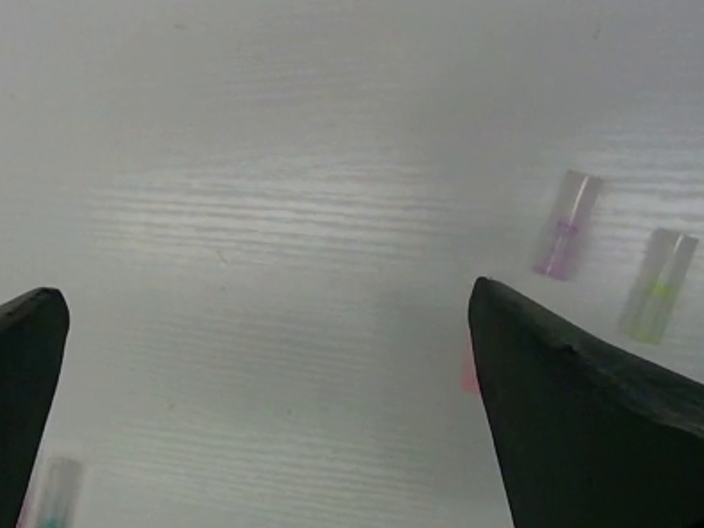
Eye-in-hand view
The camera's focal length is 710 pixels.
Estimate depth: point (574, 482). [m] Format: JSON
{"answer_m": 0.101}
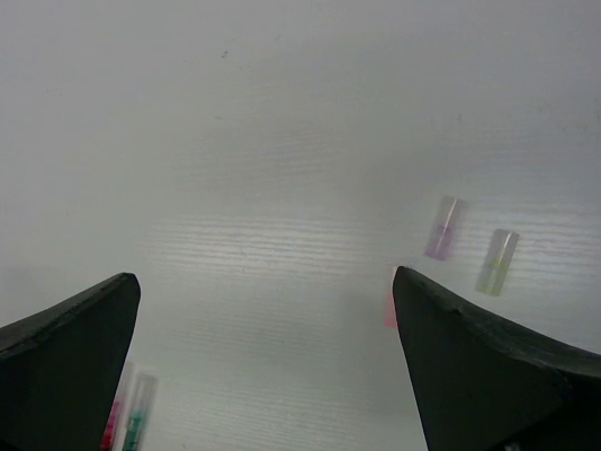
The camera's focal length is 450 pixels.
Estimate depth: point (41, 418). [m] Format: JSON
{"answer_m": 0.087}
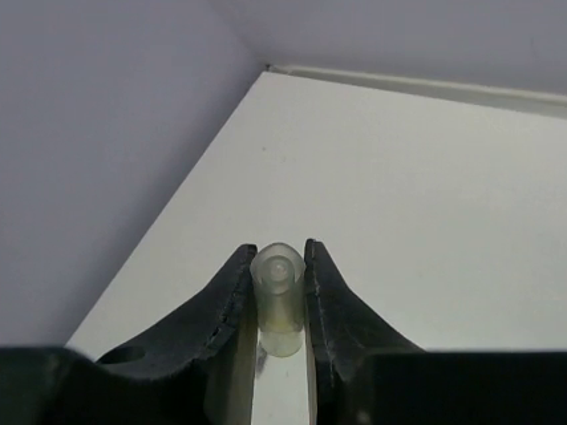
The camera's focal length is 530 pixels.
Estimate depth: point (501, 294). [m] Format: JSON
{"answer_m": 0.450}
